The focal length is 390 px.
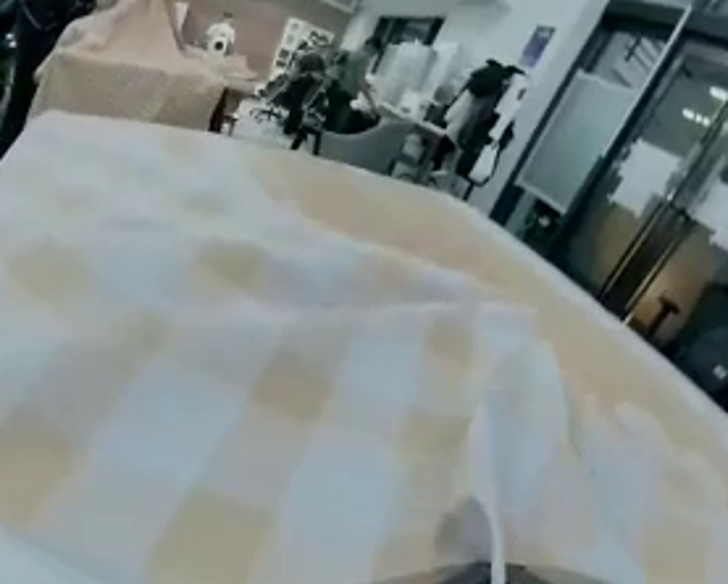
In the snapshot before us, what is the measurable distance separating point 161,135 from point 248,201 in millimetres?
189

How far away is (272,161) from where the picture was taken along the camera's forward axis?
0.51 m

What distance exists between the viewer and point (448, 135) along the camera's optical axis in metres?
3.79

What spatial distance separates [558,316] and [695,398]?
0.682 ft

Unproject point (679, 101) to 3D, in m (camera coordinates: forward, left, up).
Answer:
(2.399, -2.289, 1.644)

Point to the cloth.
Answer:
[269, 422]

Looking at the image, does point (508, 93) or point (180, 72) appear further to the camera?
point (508, 93)

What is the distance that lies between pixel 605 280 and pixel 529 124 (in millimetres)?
1774

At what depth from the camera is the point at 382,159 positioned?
189.5 cm

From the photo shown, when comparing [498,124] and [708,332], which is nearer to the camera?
[708,332]

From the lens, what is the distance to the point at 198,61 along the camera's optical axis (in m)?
1.21

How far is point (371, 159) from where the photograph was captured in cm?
185.3

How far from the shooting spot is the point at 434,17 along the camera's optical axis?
17.196ft

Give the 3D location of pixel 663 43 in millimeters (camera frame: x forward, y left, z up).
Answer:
(2591, -2323, 2300)

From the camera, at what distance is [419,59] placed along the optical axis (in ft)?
15.11

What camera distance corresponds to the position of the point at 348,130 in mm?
3564

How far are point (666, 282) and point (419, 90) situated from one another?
11.595 ft

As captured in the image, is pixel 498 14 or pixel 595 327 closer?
pixel 595 327
